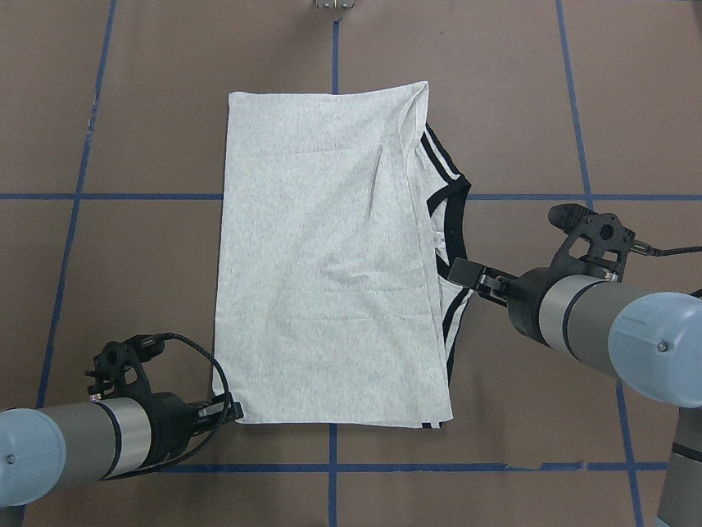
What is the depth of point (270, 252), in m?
0.852
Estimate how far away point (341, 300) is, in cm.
83.4
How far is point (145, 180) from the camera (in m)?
0.903
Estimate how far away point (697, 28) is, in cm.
102.7
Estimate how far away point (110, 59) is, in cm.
98.5
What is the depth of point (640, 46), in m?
1.016
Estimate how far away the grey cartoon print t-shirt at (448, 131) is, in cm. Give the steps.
Physical size ≈ 18.1 cm
Opposite edges: (426, 81), (471, 181)
Size in the image = sqrt((471 - 426)^2 + (181 - 81)^2) = 110 px
Focal length ≈ 570 px
Distance = focal length * physical size / size in the image = 570 * 18.1 / 110 = 93.8 cm
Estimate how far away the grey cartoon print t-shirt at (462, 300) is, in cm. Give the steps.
Physical size ≈ 36.5 cm
Opposite edges: (452, 418), (471, 181)
Size in the image = sqrt((471 - 452)^2 + (418 - 181)^2) = 238 px
Distance = focal length * physical size / size in the image = 570 * 36.5 / 238 = 87.4 cm
